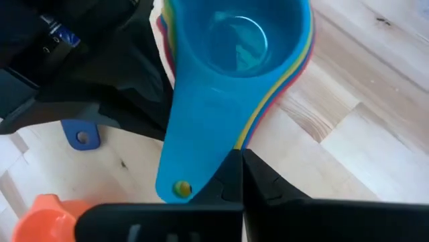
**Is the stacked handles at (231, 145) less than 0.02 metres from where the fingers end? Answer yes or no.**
Yes

